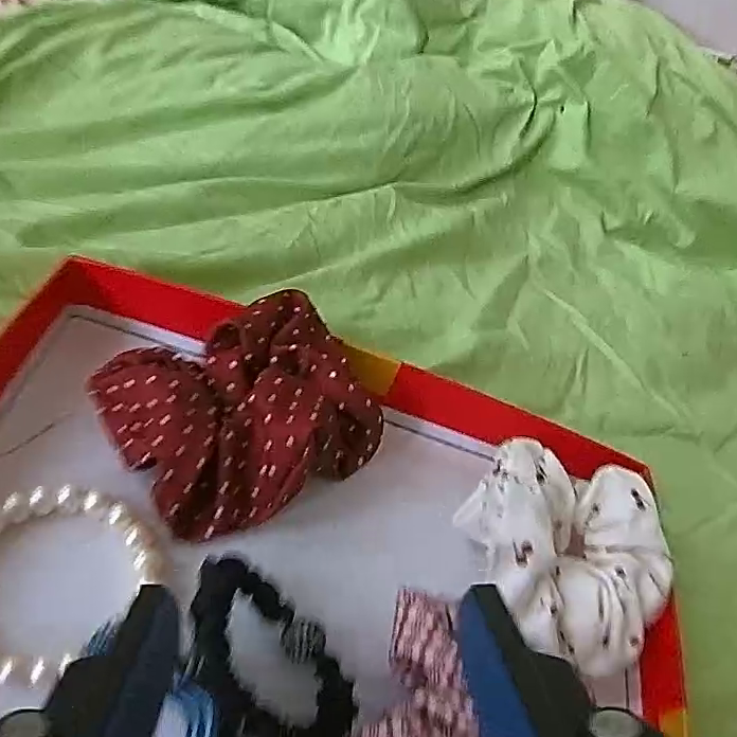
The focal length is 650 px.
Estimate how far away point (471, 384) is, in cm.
30.3
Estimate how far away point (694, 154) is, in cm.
43.8
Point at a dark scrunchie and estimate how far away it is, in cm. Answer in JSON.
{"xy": [229, 576], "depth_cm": 18.3}
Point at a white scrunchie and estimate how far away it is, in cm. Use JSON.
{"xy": [588, 610], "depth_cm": 20.7}
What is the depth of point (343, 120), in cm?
38.5
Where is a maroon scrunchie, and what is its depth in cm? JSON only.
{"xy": [234, 428], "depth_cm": 20.6}
